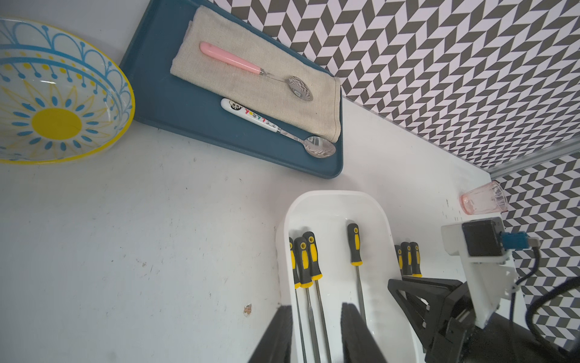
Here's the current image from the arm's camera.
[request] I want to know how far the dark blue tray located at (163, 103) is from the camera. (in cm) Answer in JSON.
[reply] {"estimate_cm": 27}
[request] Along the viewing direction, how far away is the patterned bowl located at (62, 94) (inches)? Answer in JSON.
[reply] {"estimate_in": 9}
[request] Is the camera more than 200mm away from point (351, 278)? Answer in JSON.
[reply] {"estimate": true}
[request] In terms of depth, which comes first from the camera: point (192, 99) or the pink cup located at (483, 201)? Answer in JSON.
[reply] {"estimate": "point (192, 99)"}
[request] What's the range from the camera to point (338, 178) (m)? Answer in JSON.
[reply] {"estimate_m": 0.39}
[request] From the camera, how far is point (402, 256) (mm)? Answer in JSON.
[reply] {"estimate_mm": 379}
